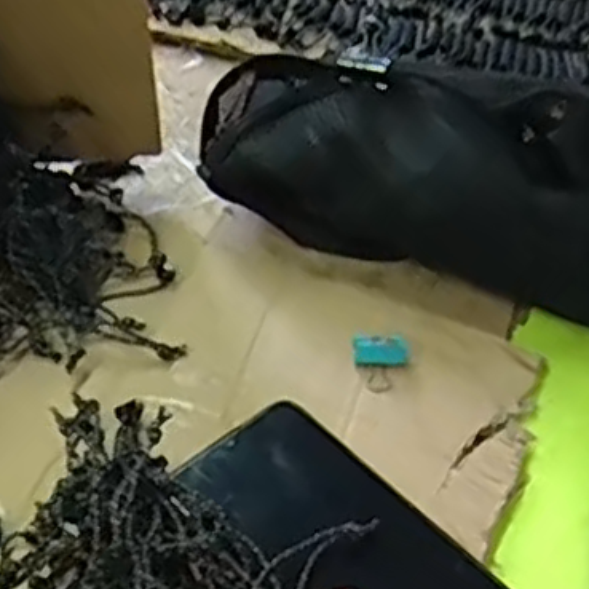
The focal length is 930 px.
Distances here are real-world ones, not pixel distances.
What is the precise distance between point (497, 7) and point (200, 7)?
21.8 cm

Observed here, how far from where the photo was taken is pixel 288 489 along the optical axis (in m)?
0.395

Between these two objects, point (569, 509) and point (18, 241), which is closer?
point (569, 509)

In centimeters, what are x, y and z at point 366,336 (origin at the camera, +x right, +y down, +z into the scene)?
(3.7, 2.1, 46.9)

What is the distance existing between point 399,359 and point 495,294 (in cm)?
7.7

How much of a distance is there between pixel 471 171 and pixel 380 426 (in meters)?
0.134

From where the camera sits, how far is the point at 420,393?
450mm

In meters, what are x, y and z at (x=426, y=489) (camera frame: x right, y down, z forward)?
(0.060, 0.088, 0.412)

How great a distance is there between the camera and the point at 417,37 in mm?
662

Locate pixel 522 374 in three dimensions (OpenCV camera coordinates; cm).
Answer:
(11.5, 4.0, 46.0)

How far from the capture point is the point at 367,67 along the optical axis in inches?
18.54

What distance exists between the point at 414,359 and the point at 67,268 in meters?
0.174

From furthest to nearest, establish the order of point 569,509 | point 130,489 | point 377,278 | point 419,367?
1. point 377,278
2. point 419,367
3. point 569,509
4. point 130,489

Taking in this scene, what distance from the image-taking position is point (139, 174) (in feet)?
1.844

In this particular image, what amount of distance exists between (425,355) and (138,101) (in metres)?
0.202

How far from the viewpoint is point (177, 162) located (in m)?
0.573

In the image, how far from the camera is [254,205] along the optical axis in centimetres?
50.7

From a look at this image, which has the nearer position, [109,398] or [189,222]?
[109,398]

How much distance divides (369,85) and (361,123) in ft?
0.071

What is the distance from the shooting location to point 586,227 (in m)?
0.455

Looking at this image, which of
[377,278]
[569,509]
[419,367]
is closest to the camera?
[569,509]

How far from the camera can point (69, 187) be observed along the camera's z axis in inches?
21.42

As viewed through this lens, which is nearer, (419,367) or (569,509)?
(569,509)
